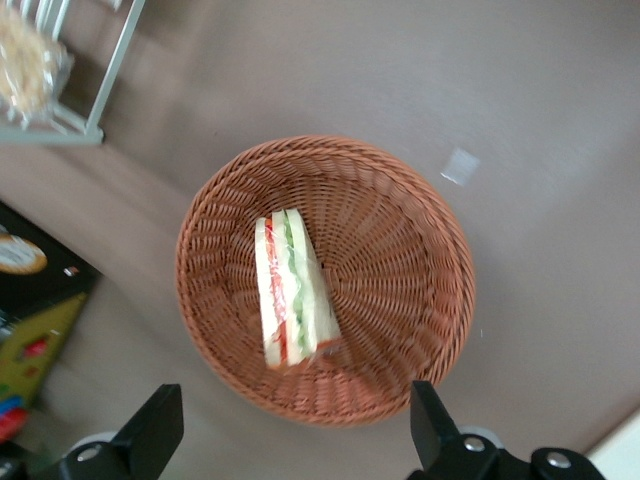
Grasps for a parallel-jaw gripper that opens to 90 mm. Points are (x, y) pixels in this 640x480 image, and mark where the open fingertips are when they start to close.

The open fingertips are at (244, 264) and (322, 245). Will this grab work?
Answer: Yes

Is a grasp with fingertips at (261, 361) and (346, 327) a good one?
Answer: Yes

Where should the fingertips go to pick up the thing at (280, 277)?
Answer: [[247, 325], [337, 293]]

